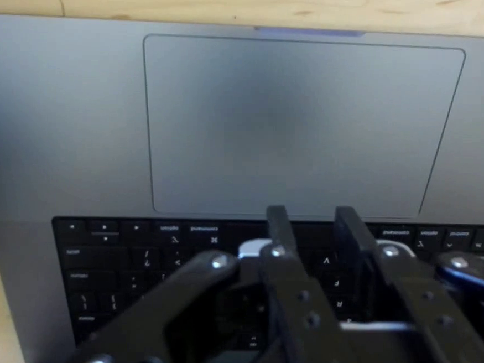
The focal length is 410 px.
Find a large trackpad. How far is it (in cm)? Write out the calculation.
Location: (297, 123)
Opposite edges: (149, 124), (442, 130)
Span in pixels = sqrt((442 - 149)^2 + (130 - 124)^2) = 293 px
True span ≈ 15.9 cm
Distance from the camera = focal length * true span / span in pixels = 410 * 15.9 / 293 = 22.2 cm
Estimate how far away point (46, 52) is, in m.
0.195
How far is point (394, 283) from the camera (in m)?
0.104
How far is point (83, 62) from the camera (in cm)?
19.8
